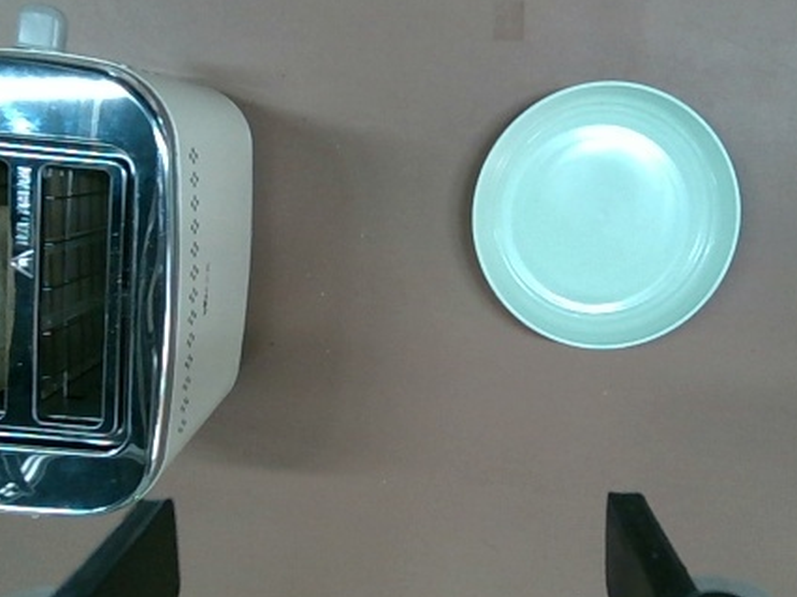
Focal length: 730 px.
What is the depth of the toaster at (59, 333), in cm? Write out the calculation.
Real span: about 24.6 cm
Opposite edges: (54, 512), (69, 54)
Span in the image = sqrt((69 - 54)^2 + (512 - 54)^2) = 458 px
Distance from the camera = focal length * real span / span in the image = 730 * 24.6 / 458 = 39.2 cm
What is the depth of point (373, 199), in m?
0.55
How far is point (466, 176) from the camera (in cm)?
55.3
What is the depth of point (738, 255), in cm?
56.5
